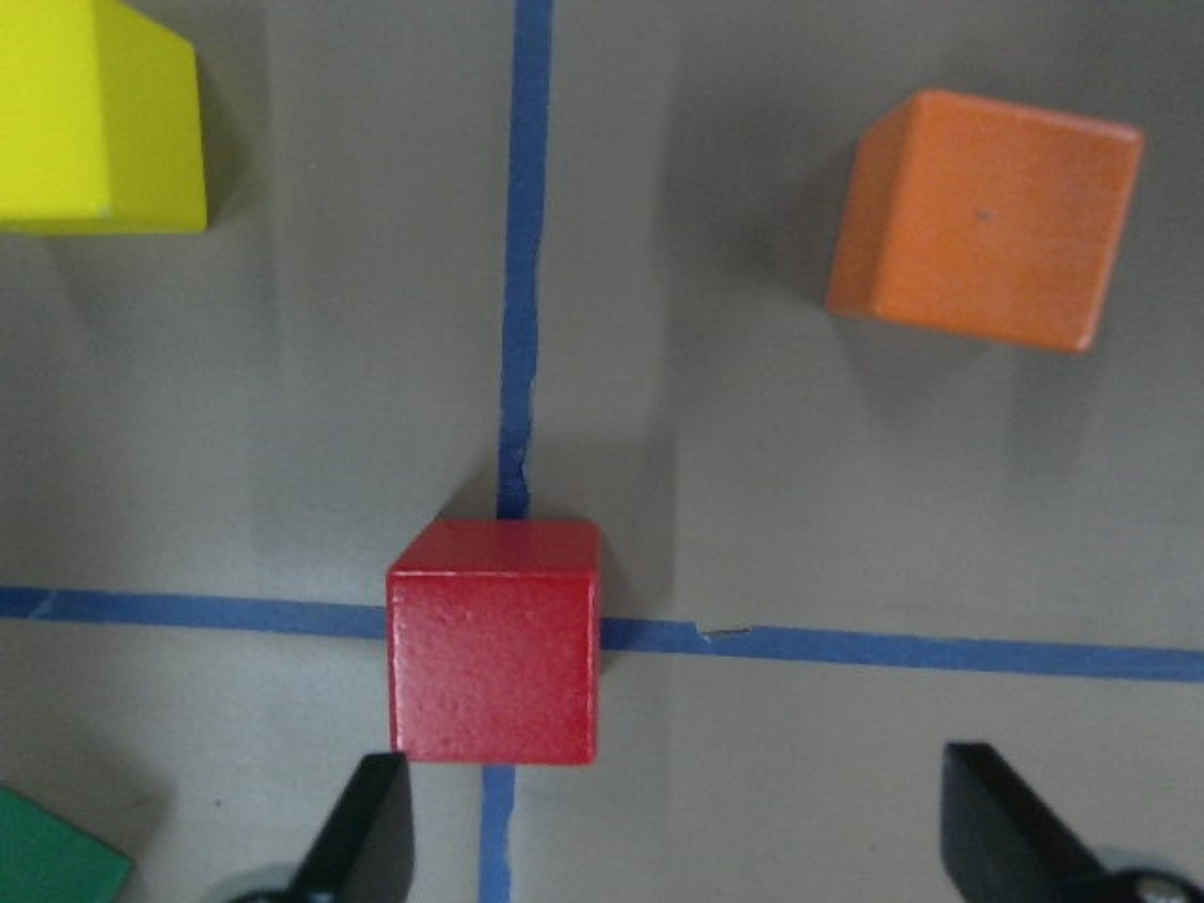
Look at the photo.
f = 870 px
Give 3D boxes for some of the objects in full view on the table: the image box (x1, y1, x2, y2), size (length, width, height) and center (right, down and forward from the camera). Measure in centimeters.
1. orange cube: [828, 90, 1144, 352]; [5.1, 4.8, 4.9]; [8.5, -5.3, 20.9] cm

